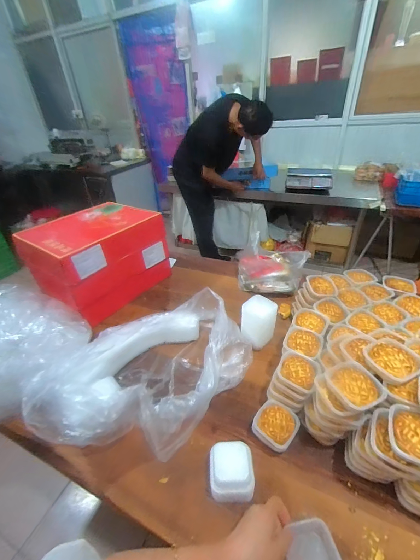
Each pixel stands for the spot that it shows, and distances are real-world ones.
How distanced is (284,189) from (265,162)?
53.7cm

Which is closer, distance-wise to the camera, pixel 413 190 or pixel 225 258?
pixel 413 190

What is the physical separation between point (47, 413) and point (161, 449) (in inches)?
9.75

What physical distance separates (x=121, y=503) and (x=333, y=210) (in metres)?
2.27

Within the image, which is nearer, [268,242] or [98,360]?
[98,360]

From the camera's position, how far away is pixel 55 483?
1.11 meters

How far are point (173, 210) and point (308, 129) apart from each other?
139.6 cm

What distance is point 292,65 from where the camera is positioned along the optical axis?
2.08 meters

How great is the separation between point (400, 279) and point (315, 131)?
1.97 meters

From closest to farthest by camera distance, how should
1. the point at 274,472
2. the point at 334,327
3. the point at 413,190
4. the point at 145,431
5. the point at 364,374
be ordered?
the point at 364,374, the point at 274,472, the point at 145,431, the point at 334,327, the point at 413,190

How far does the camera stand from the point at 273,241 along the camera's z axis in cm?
244.8

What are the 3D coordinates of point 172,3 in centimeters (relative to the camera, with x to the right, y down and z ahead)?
(-28.9, -214.9, 199.0)

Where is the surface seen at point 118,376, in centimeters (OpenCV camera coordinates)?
(-25.3, 26.6, 70.8)

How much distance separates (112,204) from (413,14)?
2.48 metres

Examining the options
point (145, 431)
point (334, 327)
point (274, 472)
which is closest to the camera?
point (274, 472)

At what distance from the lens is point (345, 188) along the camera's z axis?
2.14m

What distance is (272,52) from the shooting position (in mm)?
2066

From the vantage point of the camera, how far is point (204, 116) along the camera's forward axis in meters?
1.62

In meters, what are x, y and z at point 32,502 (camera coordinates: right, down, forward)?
(-0.739, 0.928, 1.070)

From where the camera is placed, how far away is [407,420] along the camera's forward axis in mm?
394

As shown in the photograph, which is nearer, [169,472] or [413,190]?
[169,472]

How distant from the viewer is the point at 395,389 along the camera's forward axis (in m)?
0.44

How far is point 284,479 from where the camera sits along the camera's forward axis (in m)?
0.50
